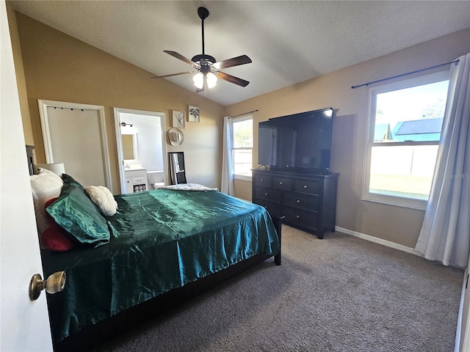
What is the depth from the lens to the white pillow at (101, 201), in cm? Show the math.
Opposite edges: (89, 185), (113, 215)
True size parallel to the image plane ≈ 36.1 cm
Apparent size = sqrt((113 - 89)^2 + (215 - 185)^2) = 38 px
Focal length ≈ 200 px
Depth = focal length * true size / apparent size = 200 * 36.1 / 38 = 190.0 cm
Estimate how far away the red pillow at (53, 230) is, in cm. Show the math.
Opposite edges: (48, 200), (67, 251)
True size parallel to the image plane ≈ 33.6 cm
Apparent size = sqrt((67 - 48)^2 + (251 - 200)^2) = 54 px
Depth = focal length * true size / apparent size = 200 * 33.6 / 54 = 124.4 cm
